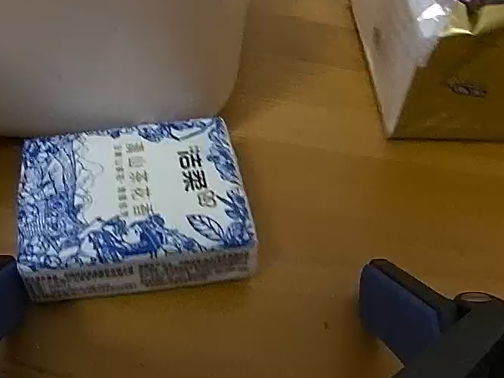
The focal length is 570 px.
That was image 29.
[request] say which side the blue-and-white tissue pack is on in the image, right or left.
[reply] left
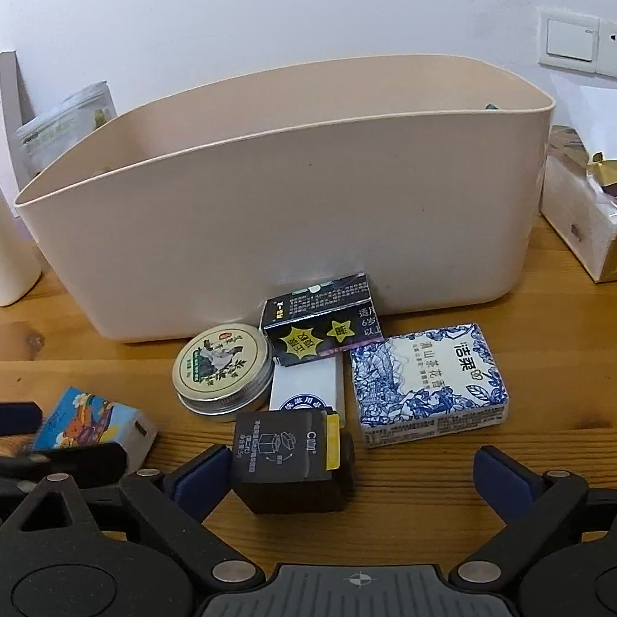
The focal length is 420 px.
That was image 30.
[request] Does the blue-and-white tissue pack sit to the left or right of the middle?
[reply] right
